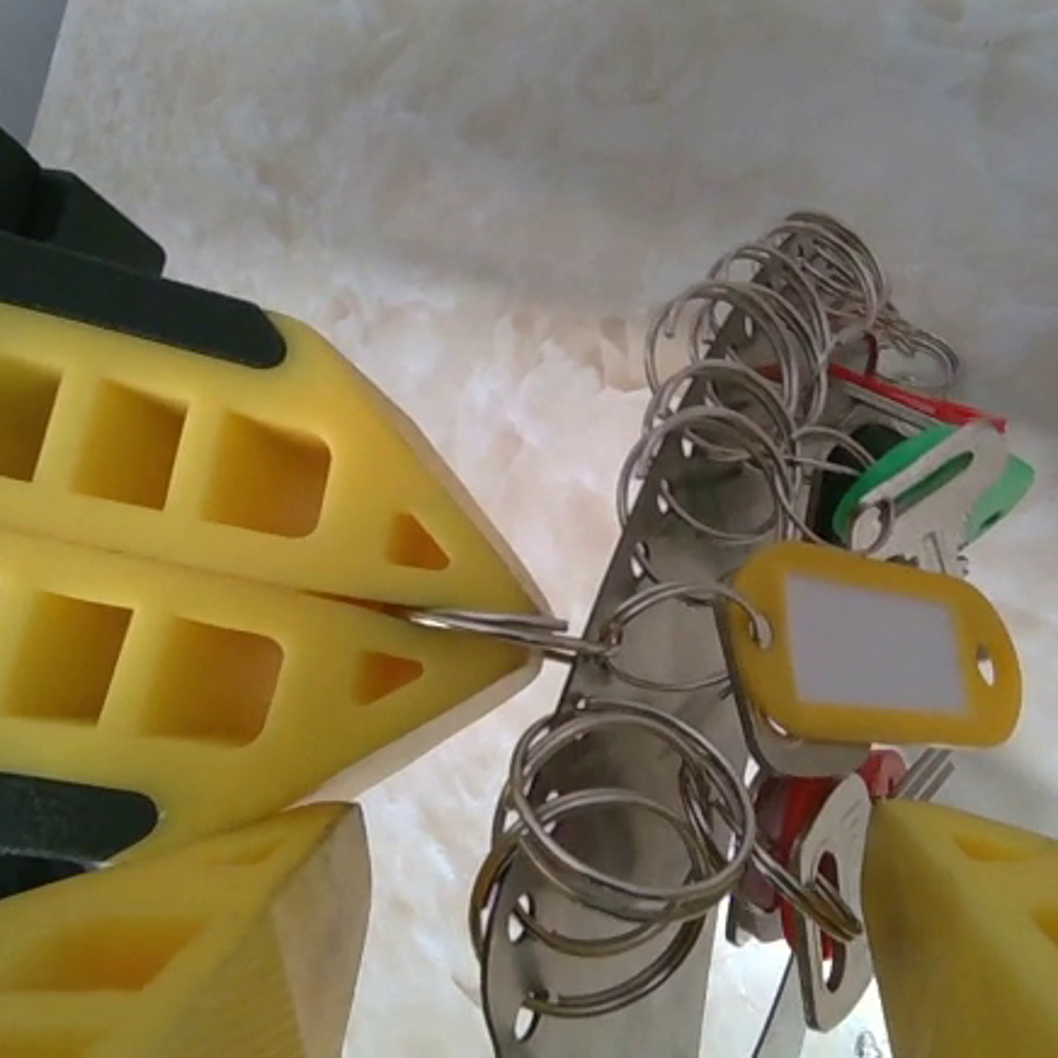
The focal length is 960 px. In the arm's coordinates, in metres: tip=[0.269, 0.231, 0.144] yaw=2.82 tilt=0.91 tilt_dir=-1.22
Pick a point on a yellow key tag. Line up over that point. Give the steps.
Yellow key tag: pixel (886, 651)
Spot straight below the gripper: (1014, 762)
Error right in the image ≈ 0.016 m (measured parallel to the ground, though from here the point appears left of the landing spot)
Error up in the image ≈ 0.019 m
Image right, in the arm's axes = (cos(yaw), sin(yaw)) = (cos(2.82), sin(2.82)) = (-0.949, 0.316)
Image up, in the arm's axes = (-sin(yaw), cos(yaw)) = (-0.316, -0.949)
Move = error right × image right + error up × image up = 0.016 × (-0.949, 0.316) + 0.019 × (-0.316, -0.949) = (-0.021, -0.013) m
Target = tip + move = (0.269, 0.231) + (-0.021, -0.013) = (0.248, 0.218) m
Length of the move = √((-0.021)² + (-0.013)²) = 0.025 m
Already lined up (within 0.02 m)? 0.025 ≥ 0.02, so no
